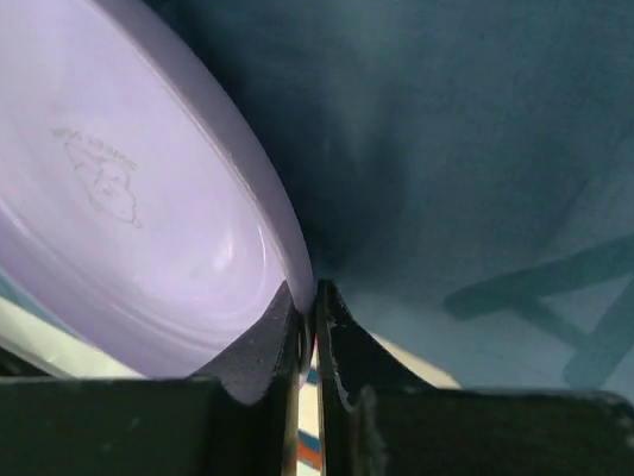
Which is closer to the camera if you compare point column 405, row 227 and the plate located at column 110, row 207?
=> Point column 405, row 227.
